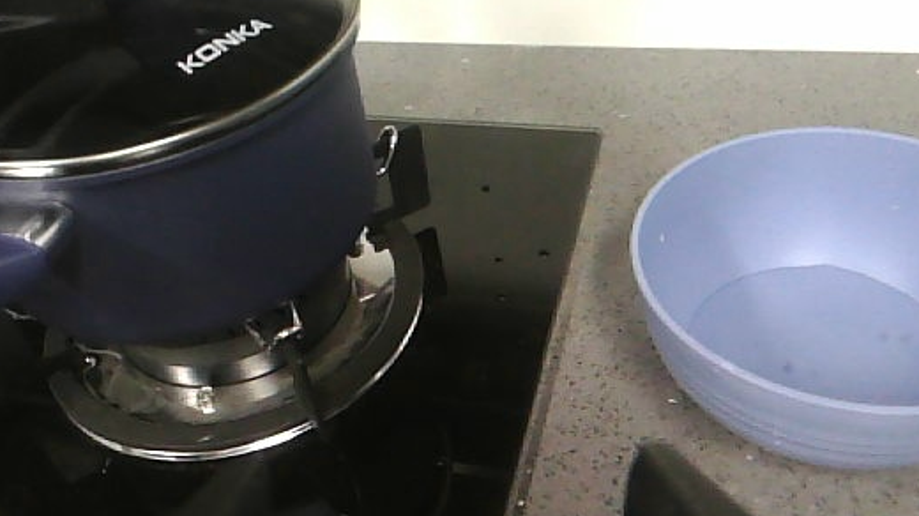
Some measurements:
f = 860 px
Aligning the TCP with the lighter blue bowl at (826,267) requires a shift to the right.
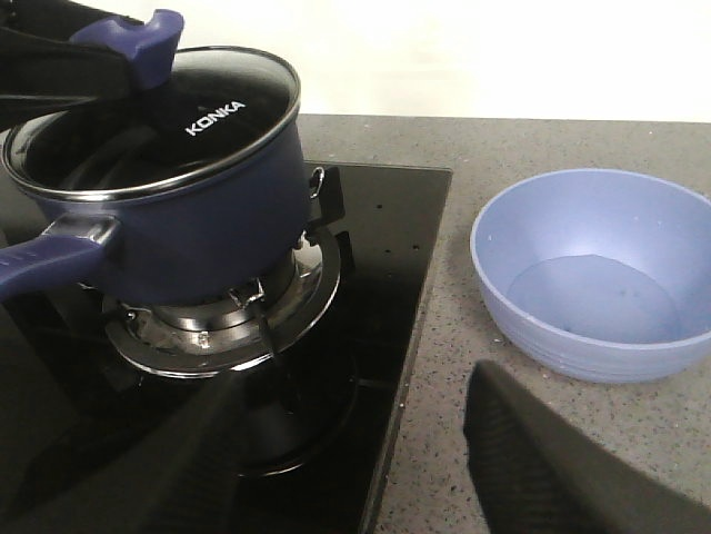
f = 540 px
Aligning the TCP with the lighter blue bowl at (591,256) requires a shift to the right.
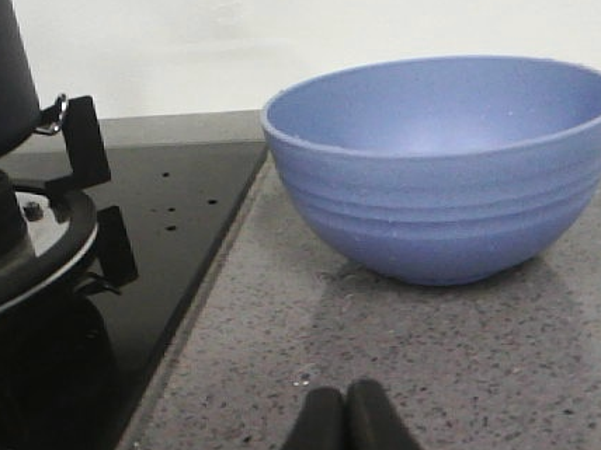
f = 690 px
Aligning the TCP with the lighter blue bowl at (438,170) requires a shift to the right.
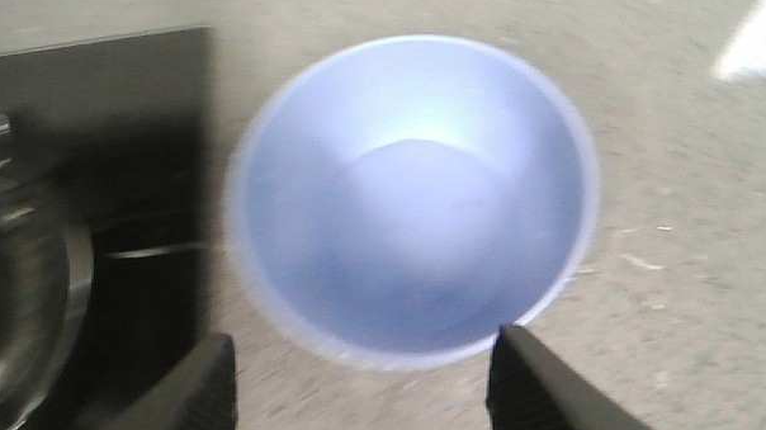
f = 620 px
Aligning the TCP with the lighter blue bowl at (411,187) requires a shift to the right.
